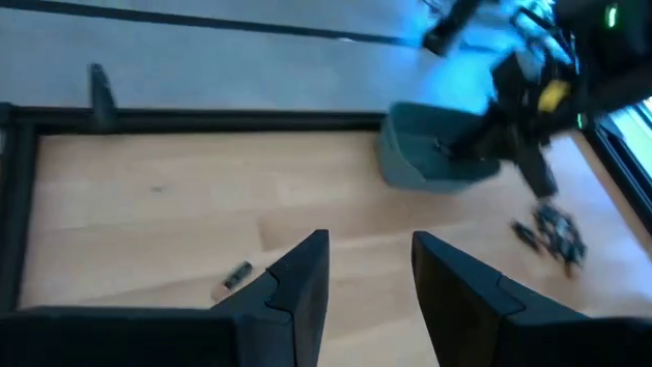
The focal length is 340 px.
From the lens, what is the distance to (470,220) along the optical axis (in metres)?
0.443

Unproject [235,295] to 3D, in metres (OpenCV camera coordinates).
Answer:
(-0.018, 0.022, 0.065)

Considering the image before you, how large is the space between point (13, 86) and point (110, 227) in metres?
1.314

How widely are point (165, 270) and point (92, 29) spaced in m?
1.563

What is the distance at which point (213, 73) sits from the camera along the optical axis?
59.55 inches

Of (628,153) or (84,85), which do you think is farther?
(84,85)

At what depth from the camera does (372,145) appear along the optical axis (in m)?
0.450

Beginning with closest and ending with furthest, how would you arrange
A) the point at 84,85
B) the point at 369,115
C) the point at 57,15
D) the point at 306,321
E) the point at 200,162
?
1. the point at 306,321
2. the point at 200,162
3. the point at 369,115
4. the point at 84,85
5. the point at 57,15

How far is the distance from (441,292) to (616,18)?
33.2 centimetres

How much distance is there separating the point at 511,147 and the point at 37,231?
0.451 metres

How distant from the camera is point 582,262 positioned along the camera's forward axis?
18.49 inches

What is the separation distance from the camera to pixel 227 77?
5.010 feet

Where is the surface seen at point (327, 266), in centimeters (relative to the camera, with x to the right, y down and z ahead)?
(0.0, 2.4, 9.7)

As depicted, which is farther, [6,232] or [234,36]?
[234,36]

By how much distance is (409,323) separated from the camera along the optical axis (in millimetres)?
348

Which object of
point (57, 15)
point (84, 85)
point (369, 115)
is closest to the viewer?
point (369, 115)

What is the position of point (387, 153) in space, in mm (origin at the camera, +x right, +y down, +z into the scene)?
(74, -36, 407)

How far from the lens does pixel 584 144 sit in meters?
0.623

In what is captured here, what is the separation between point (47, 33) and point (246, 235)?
155.6 centimetres

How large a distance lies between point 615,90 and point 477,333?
1.177 feet

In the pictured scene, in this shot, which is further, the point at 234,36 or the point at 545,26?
the point at 545,26

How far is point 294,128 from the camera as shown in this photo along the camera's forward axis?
1.367 feet

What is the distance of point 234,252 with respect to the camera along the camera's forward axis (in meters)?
0.327
